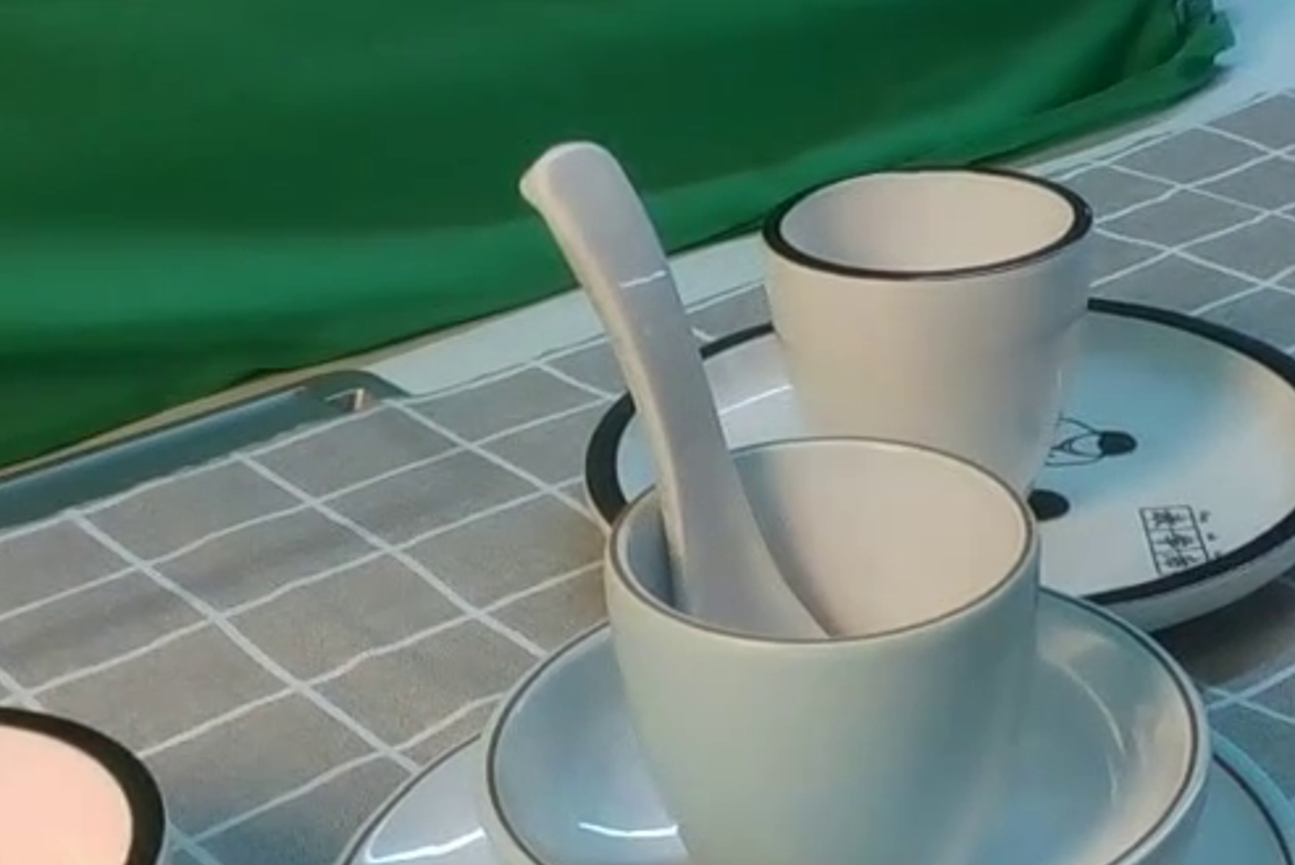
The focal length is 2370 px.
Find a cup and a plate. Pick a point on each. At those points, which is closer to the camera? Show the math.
Cup: pixel (826, 737), depth: about 38.0 cm
Plate: pixel (1199, 469), depth: about 60.4 cm
Comparison: 38.0 < 60.4
Closer: cup
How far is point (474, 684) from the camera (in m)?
0.534
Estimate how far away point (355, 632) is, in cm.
55.9
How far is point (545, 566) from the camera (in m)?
0.584
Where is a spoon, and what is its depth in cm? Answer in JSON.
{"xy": [579, 193], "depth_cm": 36.0}
